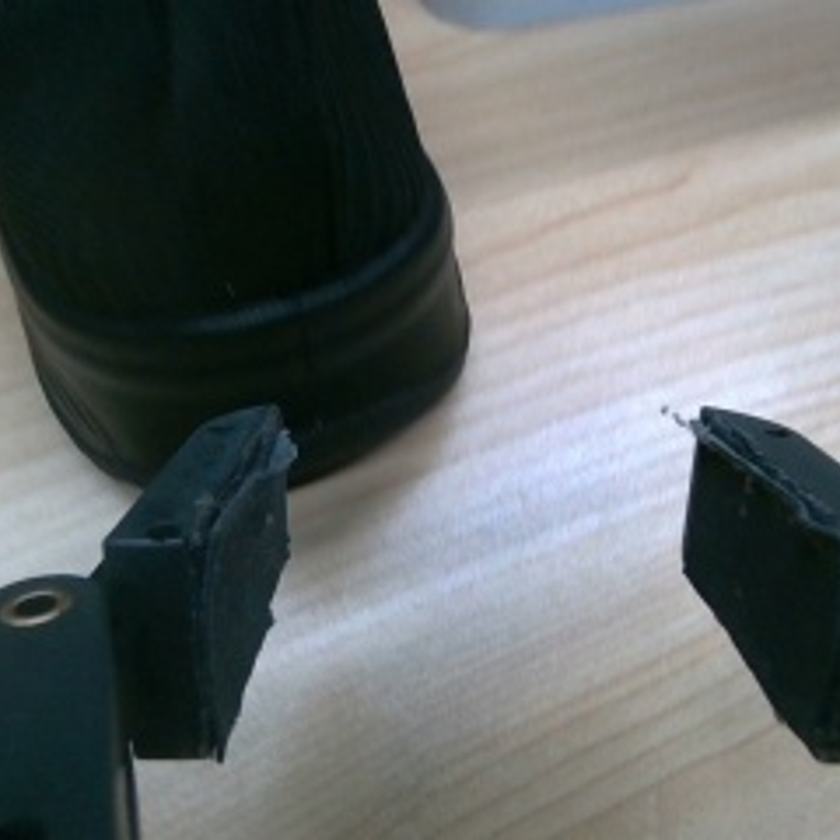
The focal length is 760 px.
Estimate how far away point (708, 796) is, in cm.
11.8
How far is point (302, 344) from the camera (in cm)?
11.7
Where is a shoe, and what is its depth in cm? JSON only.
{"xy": [218, 201], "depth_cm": 10.6}
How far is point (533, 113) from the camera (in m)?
0.215
